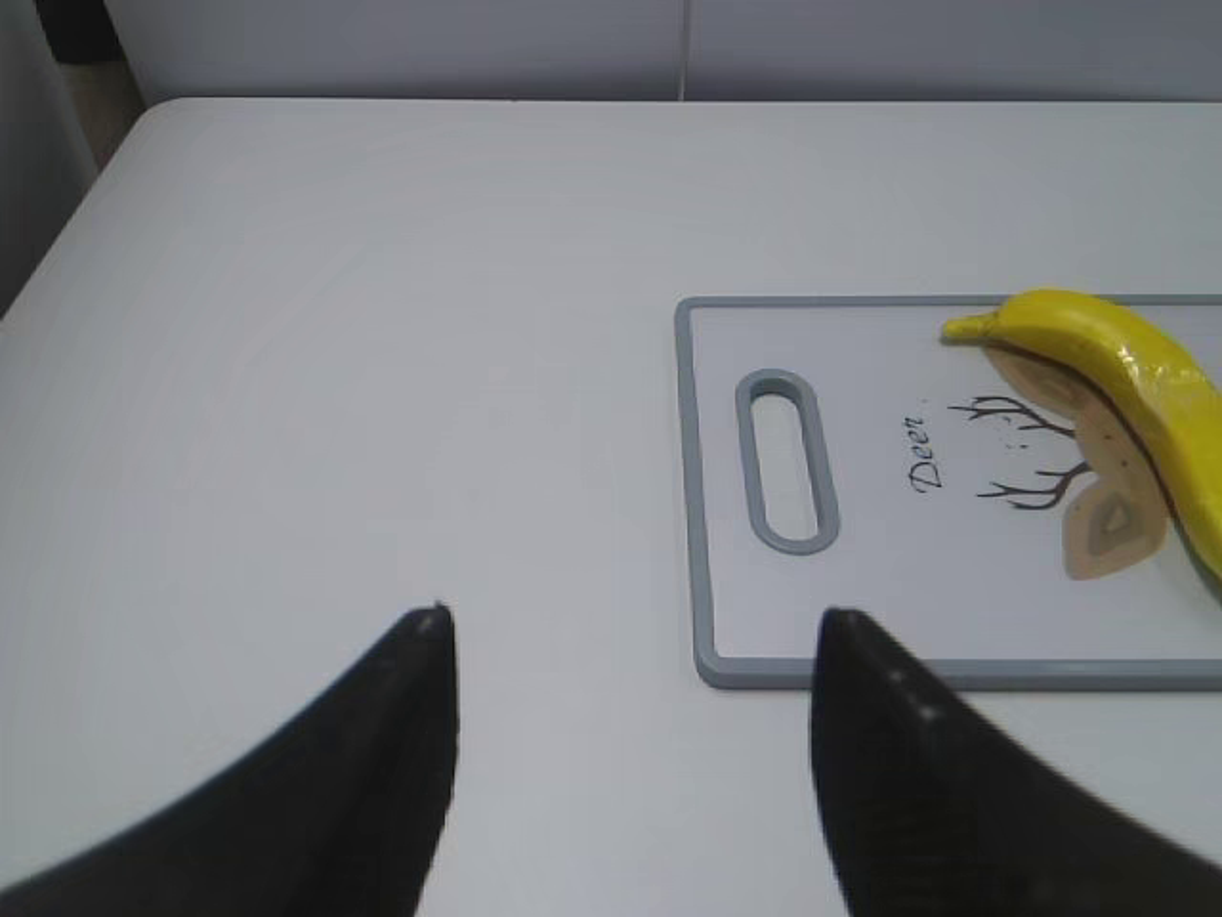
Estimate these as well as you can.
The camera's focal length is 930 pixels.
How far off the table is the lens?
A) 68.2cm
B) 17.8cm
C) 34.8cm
C
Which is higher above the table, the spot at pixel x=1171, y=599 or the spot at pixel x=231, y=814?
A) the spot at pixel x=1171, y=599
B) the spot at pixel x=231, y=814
B
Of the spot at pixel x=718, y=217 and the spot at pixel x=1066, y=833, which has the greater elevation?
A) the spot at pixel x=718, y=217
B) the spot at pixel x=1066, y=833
B
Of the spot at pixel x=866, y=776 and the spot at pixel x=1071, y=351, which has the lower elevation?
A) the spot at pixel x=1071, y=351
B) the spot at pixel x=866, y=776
A
